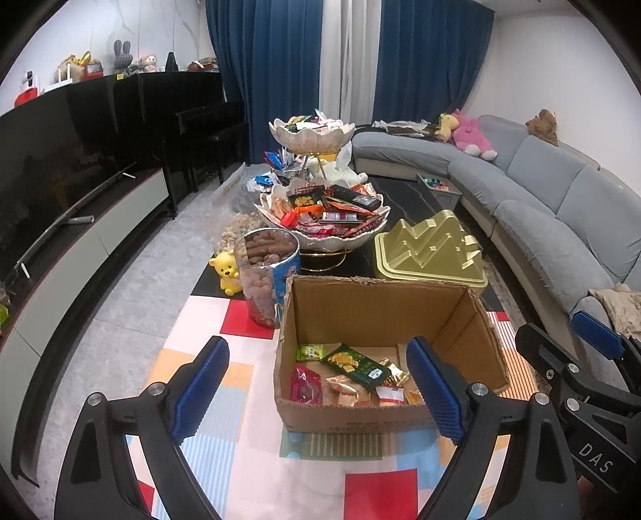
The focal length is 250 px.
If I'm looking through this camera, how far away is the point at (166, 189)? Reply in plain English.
Looking through the camera, the point at (166, 189) is about 138 cm away.
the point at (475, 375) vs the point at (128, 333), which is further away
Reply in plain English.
Between the point at (475, 375) and the point at (128, 333), the greater distance from the camera belongs to the point at (128, 333).
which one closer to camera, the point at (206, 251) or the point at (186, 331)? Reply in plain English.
Of the point at (206, 251) and the point at (186, 331), the shallower in depth is the point at (186, 331).
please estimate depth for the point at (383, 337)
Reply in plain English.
Looking through the camera, the point at (383, 337) is about 36 cm away.
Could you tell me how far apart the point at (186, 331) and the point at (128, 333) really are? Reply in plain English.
The estimated distance from the point at (128, 333) to the point at (186, 331) is 74 cm.
